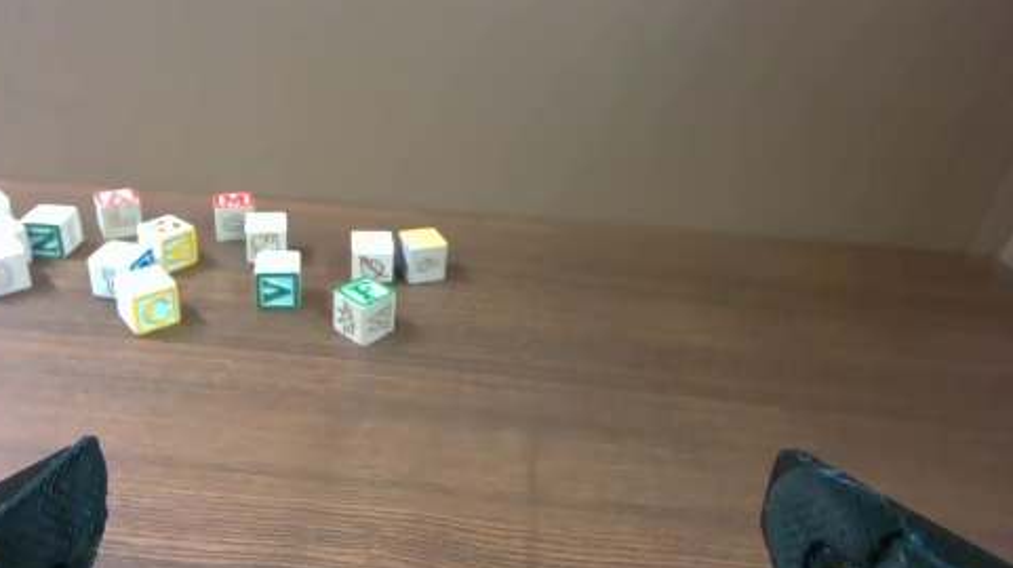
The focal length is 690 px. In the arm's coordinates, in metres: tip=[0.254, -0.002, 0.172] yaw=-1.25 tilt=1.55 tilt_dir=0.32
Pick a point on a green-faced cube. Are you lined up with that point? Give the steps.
Green-faced cube: at (276, 261)
Spot straight below the gripper: below the picture
Error right in the picture ≈ -0.096 m
Error up in the picture ≈ 0.344 m
Picture right, in the arm's axes = (cos(yaw), sin(yaw)) = (cos(-1.25), sin(-1.25)) = (0.315, -0.949)
Picture up, in the arm's axes = (-sin(yaw), cos(yaw)) = (0.949, 0.315)
Move = error right × picture right + error up × picture up = -0.096 × (0.315, -0.949) + 0.344 × (0.949, 0.315) = (0.296, 0.199) m
New position = tip + move = (0.254, -0.002) + (0.296, 0.199) = (0.550, 0.197) m
Length of the move = √(0.296² + 0.199²) = 0.357 m
Lined up (within 0.02 m)? 0.357 ≥ 0.02, so no
